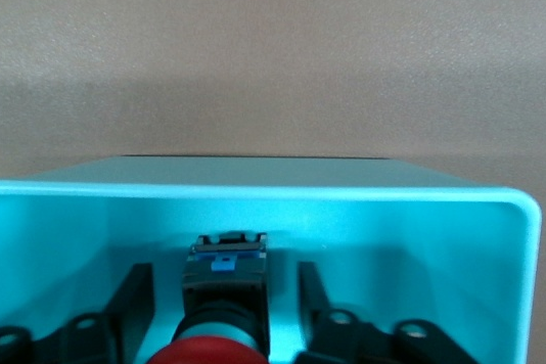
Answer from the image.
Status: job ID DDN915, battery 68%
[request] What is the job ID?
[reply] DDN915
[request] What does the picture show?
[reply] It shows black gripper fingers on either side of a red-topped black part in a cyan box.
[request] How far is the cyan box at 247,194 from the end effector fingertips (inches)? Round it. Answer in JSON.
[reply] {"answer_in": 3}
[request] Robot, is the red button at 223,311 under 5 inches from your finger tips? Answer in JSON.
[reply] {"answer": true}
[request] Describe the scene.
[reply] An open cyan box sits against a plain greyish-beige surface. Inside it is a black fitting with a blue part and a rounded red top, partly cut off by the bottom of the photo. Black gripper fingers with screws reach in from the lower left and lower right.
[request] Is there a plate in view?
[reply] No, there is no plate in view.
